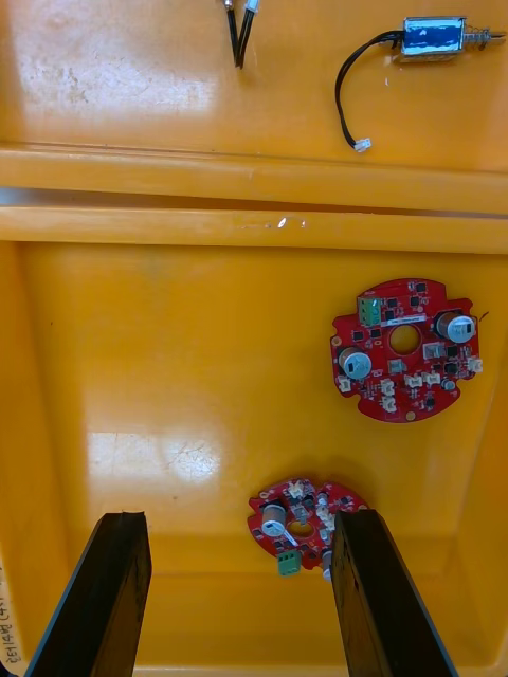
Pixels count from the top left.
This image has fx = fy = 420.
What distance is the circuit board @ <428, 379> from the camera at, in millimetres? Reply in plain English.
The distance between the lens and the circuit board @ <428, 379> is 255 millimetres.
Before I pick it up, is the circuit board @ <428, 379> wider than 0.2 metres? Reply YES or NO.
NO
